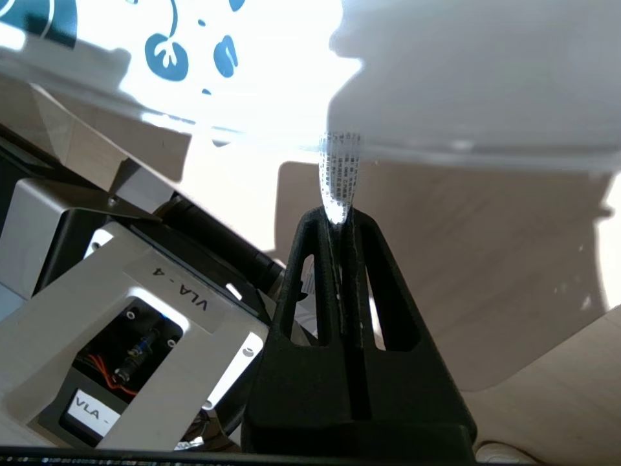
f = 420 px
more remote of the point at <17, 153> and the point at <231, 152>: the point at <17, 153>
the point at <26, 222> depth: 0.40 metres
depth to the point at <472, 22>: 0.13 metres
